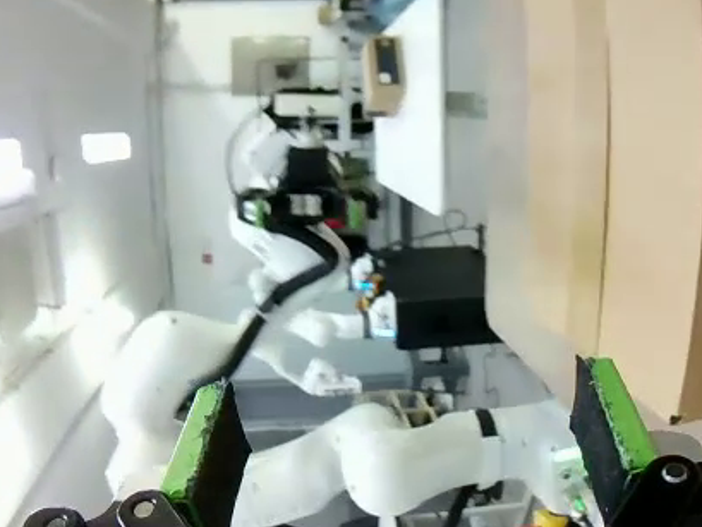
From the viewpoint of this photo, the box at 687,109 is 281 millimeters away.
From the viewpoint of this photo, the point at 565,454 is 823 millimeters away.
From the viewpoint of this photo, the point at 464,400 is 4204 millimeters away.
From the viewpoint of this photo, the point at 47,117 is 3259 millimeters away.
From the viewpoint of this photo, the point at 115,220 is 4437 millimeters away.
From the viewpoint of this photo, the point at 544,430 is 842 millimeters away.
